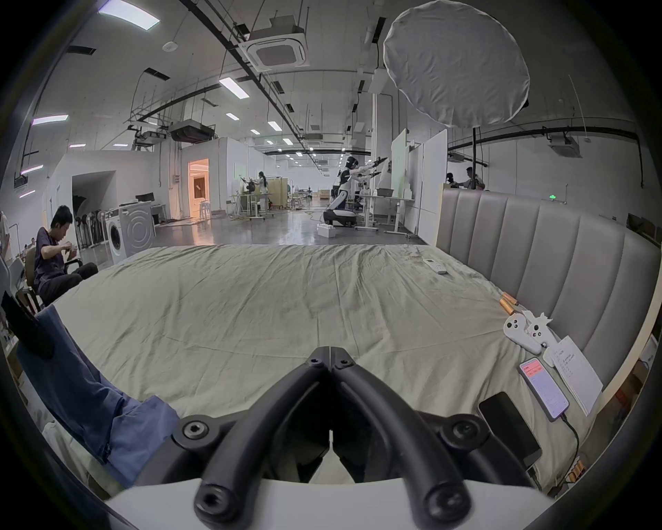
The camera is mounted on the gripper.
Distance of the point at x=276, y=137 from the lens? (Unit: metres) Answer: 6.53 meters
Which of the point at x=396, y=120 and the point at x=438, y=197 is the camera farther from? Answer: the point at x=396, y=120
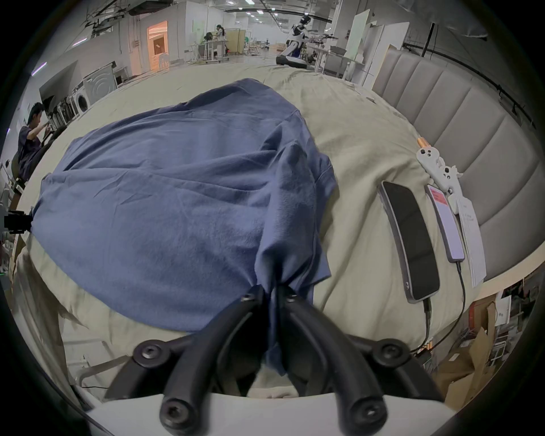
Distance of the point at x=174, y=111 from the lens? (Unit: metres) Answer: 0.23 meters
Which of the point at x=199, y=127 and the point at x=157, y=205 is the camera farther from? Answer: the point at x=199, y=127
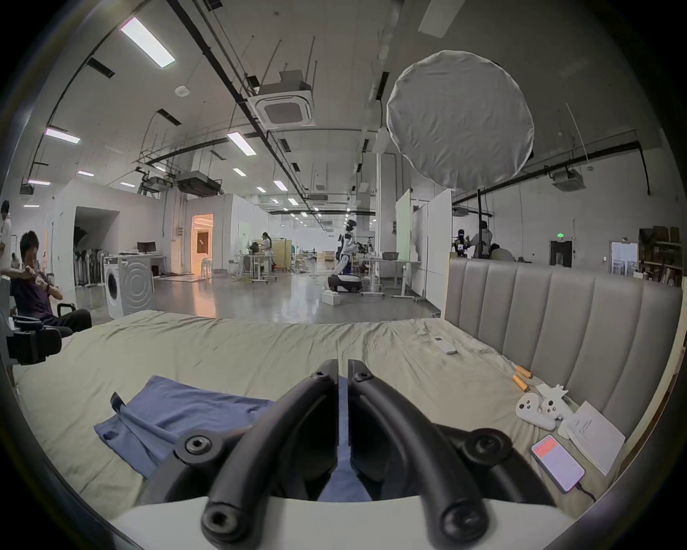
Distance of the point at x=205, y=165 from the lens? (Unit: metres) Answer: 5.47 meters
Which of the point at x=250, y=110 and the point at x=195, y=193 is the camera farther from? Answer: the point at x=195, y=193
